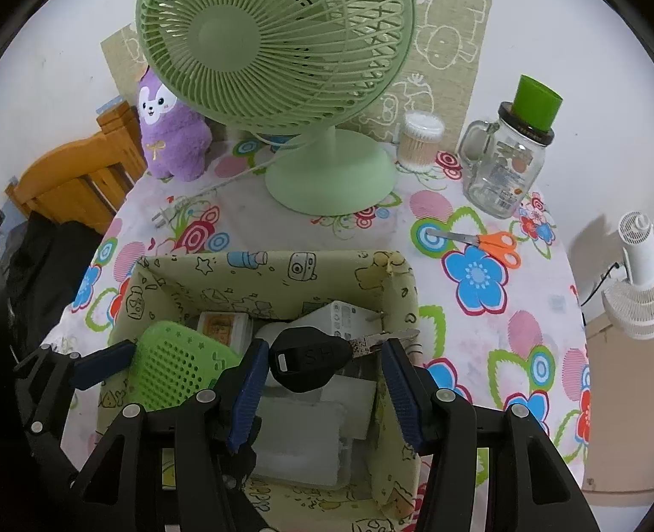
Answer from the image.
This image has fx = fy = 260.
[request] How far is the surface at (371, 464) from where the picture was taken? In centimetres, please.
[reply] about 15 centimetres
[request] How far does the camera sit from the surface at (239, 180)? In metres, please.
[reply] about 0.35 metres
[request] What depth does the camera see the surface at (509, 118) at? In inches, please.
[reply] about 8 inches
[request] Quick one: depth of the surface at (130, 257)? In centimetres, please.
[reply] about 29 centimetres
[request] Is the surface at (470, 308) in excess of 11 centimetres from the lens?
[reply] yes
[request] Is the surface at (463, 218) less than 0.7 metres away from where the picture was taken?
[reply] yes
